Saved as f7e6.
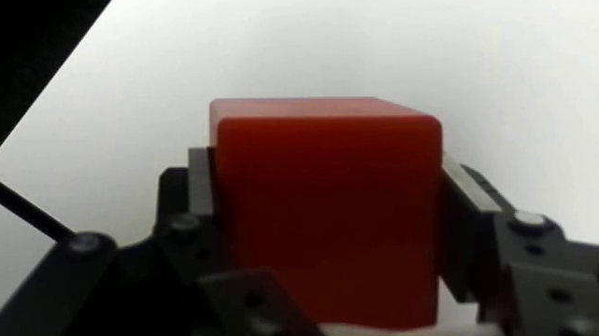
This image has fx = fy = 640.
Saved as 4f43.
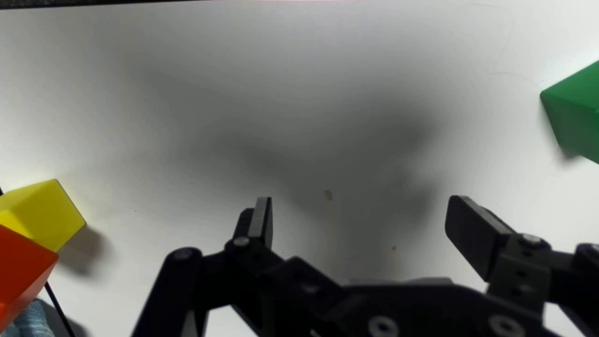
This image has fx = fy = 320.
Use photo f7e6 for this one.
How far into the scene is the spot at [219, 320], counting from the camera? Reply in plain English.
Measured from the camera, the spot at [219, 320] is 0.092 metres away.
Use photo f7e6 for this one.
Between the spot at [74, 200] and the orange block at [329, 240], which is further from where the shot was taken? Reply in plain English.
When the orange block at [329, 240] and the spot at [74, 200] are compared by camera distance, the farther is the spot at [74, 200].
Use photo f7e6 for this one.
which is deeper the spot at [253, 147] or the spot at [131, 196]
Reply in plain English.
Comparing the spot at [253, 147] with the spot at [131, 196], the object at greater depth is the spot at [131, 196].
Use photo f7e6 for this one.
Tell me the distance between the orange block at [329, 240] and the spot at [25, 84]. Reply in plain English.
In the real scene, the orange block at [329, 240] and the spot at [25, 84] are separated by 0.963 metres, point to point.
